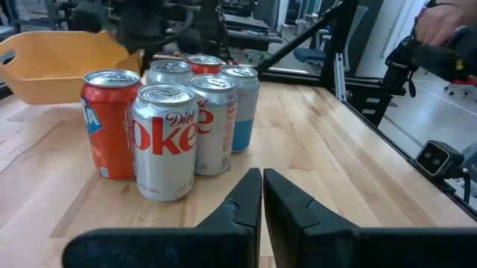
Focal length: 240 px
**Question:** Moving at the same steady speed straight from the camera, which could the gripper reach first, the soda can at (165,108) or the red can at (206,63)?
**Answer:** the soda can

**Question:** If the red can at (206,63) and the soda can at (165,108) swapped places, would the red can at (206,63) look bigger to the camera afterward?
**Answer:** yes

**Question:** If the screen darkens row by row starting at the bottom, which of the soda can at (165,108) or the red can at (206,63) goes dark first?
**Answer:** the soda can

**Question:** When handing tools across in bottom-to-top image order, which of the red can at (206,63) or the soda can at (165,108) passes over first?
**Answer:** the soda can

